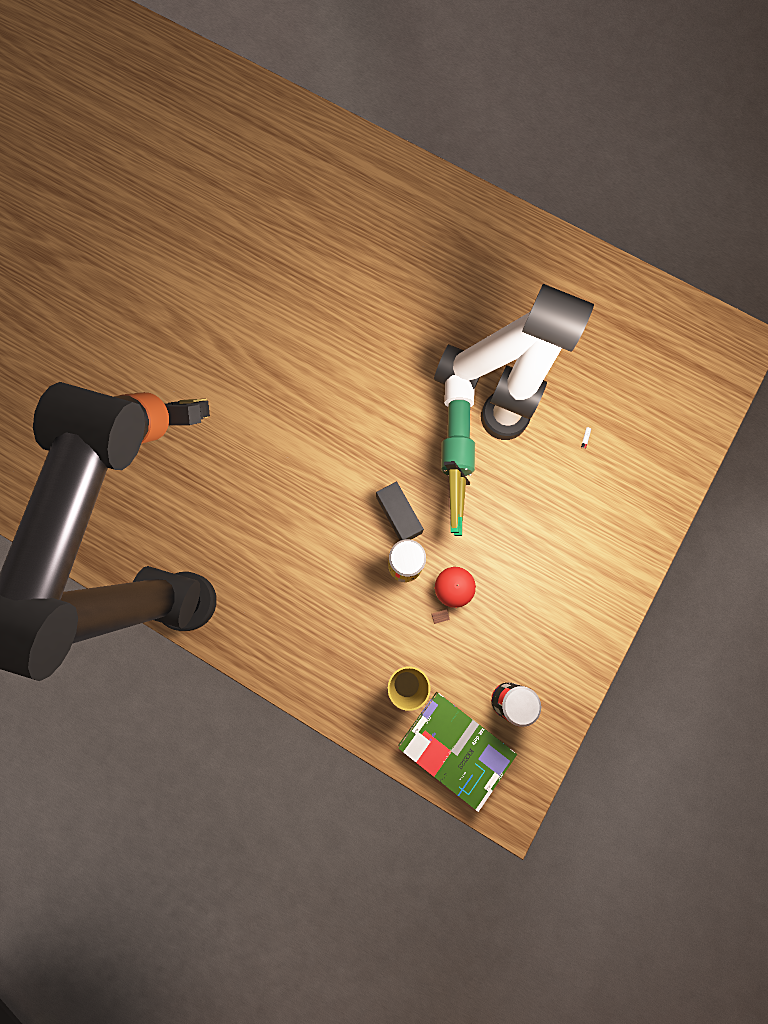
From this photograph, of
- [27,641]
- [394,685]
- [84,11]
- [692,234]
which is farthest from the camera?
[692,234]

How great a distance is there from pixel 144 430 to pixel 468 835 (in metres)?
1.495

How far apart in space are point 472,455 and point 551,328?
0.313 meters

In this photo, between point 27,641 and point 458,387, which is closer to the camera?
point 27,641

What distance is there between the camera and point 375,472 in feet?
4.229

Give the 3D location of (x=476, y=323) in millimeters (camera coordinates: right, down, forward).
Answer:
(196, -399, 1355)

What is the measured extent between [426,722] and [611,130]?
2.153 meters

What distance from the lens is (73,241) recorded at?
1.389 meters

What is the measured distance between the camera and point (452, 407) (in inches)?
47.79

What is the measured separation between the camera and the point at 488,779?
1.142 meters

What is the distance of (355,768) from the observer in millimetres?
1819

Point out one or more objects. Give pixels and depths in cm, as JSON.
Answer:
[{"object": "cup", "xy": [409, 688], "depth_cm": 120.2}, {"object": "book", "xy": [457, 751], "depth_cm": 115.1}]

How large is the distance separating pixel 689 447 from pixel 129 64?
1520mm

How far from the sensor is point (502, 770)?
114.5 cm

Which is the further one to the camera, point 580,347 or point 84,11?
point 84,11

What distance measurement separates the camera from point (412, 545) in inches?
44.75

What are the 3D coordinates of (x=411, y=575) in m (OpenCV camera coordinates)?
(0.048, 0.112, 1.129)

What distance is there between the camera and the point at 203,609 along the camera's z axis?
3.933 ft
